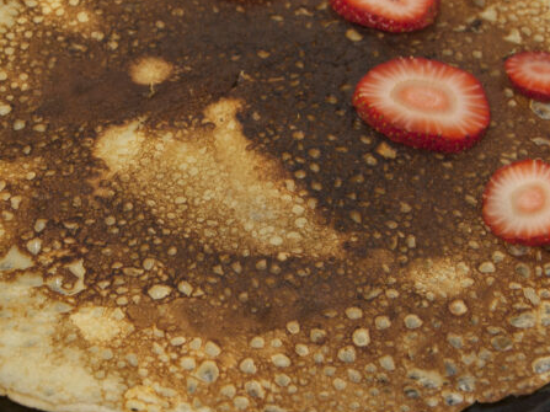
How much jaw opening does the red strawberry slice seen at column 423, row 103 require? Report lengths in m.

0.025 m

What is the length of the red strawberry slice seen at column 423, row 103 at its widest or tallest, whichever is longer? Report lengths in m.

0.038 m

